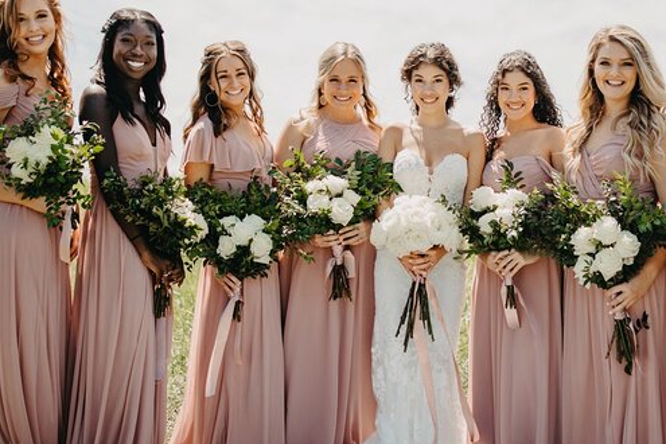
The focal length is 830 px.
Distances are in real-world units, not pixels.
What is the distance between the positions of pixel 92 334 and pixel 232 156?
66.8 inches

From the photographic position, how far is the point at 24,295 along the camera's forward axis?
6164 mm

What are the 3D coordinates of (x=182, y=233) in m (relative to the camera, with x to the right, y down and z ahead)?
(-1.08, 0.08, 6.24)

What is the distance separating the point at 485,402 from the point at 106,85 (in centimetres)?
379

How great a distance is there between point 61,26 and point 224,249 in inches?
80.2

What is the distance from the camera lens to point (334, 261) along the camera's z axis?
21.8ft

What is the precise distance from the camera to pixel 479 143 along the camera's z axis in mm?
6593

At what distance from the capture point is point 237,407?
683cm

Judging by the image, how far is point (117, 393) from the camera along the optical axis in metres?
6.33

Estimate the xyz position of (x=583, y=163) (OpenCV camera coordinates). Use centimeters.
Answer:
(190, -44, 614)

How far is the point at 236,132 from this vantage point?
6.86 metres

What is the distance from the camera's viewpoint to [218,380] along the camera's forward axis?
6.84m

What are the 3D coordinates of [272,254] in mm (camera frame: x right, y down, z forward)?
(-440, 243, 6350)

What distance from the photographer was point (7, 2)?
6126mm

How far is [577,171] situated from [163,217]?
3060 millimetres

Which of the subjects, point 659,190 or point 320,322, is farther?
point 320,322

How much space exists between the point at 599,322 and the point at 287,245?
245 cm

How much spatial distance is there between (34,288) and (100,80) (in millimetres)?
1564

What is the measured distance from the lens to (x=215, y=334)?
6893 millimetres
